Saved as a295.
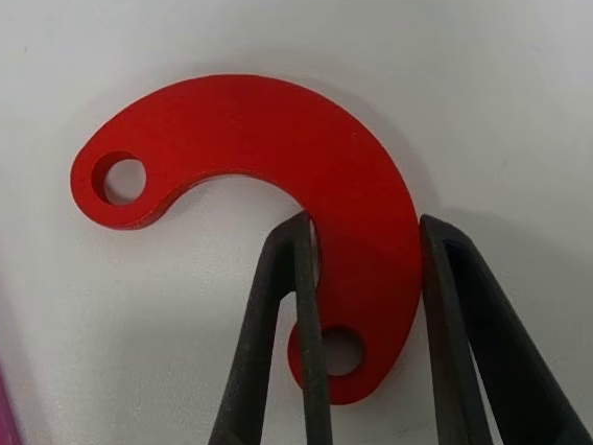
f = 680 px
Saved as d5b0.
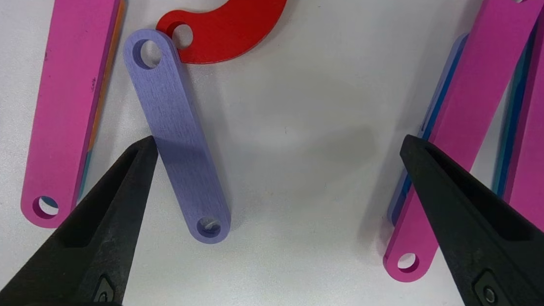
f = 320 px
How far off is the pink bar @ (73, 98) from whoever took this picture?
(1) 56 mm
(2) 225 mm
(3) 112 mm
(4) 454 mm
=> 3
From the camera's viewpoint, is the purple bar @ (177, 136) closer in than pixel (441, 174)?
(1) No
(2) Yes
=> 1
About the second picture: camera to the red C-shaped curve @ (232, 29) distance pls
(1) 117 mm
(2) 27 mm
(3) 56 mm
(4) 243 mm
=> 1
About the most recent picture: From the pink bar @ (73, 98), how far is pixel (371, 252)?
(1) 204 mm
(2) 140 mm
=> 2
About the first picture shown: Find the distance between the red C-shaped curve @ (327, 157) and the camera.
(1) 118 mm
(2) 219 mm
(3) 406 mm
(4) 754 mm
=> 1
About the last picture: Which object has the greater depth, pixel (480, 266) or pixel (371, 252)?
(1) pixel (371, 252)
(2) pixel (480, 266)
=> 1
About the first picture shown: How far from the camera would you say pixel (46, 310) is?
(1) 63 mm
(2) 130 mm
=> 2
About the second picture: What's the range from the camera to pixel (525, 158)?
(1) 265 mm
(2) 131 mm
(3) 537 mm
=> 2
